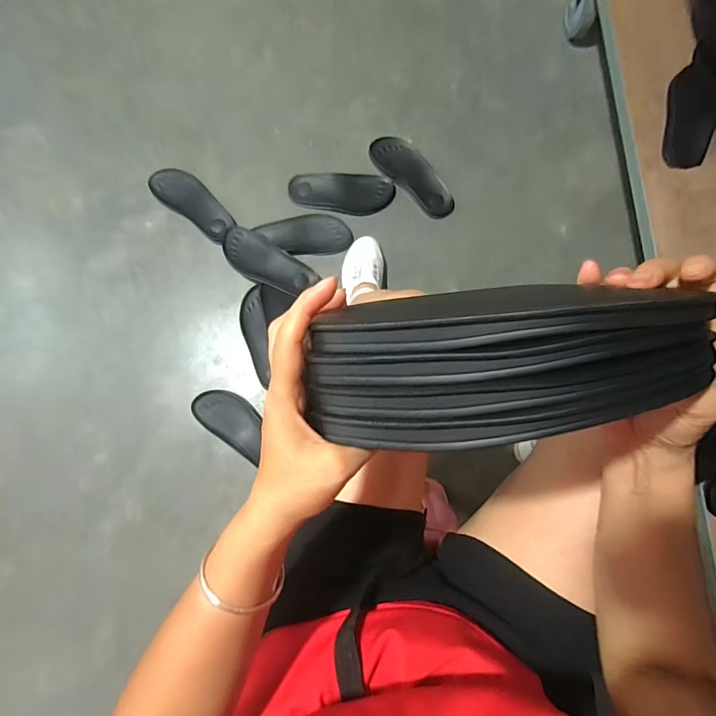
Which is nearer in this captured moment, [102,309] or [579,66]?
[102,309]

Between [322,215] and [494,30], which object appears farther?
[494,30]

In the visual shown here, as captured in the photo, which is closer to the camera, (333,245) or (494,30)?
(333,245)

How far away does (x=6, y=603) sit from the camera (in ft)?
2.686

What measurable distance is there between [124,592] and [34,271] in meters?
0.712

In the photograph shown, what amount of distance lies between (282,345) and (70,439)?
2.721 feet

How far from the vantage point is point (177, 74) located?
978 millimetres

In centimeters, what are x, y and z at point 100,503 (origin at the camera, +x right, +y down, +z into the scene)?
(-51.3, 28.9, 83.5)

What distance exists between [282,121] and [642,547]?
103.4cm

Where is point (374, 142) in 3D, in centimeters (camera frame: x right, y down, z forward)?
(3.7, -49.3, 95.9)

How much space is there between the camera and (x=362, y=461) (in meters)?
0.251

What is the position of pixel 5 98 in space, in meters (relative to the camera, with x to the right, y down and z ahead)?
(-0.815, -0.599, 0.967)

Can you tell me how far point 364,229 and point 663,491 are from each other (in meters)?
0.778

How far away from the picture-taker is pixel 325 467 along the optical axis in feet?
0.810

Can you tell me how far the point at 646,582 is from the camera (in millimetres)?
320

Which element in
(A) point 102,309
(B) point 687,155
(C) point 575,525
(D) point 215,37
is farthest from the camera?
(D) point 215,37

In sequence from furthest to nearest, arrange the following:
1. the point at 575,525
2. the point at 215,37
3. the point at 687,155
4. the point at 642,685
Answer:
the point at 215,37, the point at 687,155, the point at 575,525, the point at 642,685

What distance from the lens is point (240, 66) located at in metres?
0.997

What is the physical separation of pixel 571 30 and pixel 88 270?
1.232 meters

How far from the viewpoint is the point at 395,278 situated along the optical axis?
94.3 cm

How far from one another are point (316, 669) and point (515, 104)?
45.74 inches

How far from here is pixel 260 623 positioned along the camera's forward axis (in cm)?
30.7

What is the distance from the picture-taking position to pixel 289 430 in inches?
9.92
